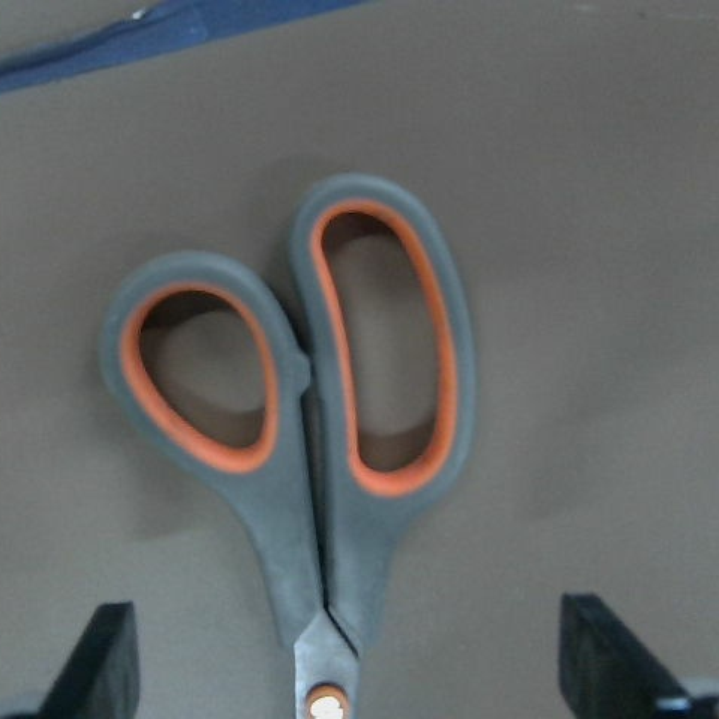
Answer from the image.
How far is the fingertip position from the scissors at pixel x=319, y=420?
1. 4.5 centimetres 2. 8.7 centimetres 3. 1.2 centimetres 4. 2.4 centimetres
1
